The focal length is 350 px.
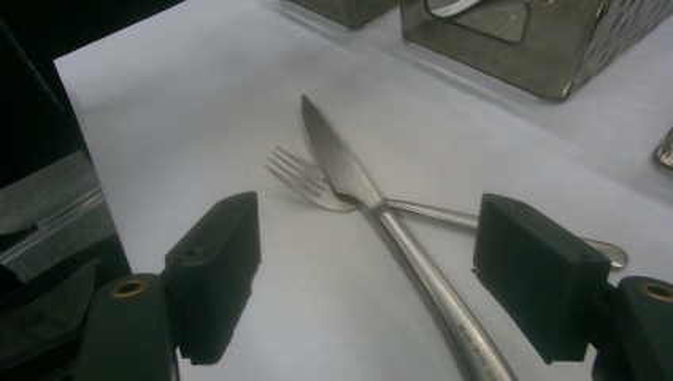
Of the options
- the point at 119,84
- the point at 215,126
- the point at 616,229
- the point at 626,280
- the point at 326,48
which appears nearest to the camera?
the point at 626,280

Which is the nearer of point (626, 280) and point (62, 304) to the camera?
point (626, 280)

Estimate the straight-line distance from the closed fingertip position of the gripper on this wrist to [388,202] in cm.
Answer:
9.5

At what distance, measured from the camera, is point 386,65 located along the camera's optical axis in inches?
11.50

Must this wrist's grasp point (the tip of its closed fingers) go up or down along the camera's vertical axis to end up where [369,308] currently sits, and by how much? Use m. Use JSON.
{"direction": "down", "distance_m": 0.052}

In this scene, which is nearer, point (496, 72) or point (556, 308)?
point (556, 308)

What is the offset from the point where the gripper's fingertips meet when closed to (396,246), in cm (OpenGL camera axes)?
(2.4, -2.4, -7.7)

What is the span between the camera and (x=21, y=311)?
0.303 metres

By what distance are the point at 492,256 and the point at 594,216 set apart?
128 mm

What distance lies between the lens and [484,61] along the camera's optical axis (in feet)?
0.821

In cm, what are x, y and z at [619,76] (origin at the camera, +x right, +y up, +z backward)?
(19.3, 7.7, -23.3)

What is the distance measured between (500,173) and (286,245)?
0.439ft

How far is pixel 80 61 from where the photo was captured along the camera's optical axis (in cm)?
41.7

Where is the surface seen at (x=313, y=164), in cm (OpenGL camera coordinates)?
(-1.6, 1.8, -23.9)

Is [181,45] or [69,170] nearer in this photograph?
[181,45]

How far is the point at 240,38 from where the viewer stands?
0.373m

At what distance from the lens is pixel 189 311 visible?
2.62 inches

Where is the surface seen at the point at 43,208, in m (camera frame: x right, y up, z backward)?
(-1.136, -0.071, -1.330)

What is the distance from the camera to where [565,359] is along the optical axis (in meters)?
0.072

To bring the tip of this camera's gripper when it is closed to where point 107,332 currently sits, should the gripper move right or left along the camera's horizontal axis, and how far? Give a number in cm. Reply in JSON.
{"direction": "left", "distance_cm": 4.5}

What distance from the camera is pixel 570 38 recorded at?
7.62 inches

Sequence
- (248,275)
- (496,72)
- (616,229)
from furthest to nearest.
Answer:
(496,72) > (616,229) > (248,275)

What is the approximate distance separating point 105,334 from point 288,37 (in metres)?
0.351

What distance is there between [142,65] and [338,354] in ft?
1.222

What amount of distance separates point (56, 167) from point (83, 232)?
479mm

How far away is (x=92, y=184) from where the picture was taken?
53.56 inches

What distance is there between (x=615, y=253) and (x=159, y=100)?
1.187 feet
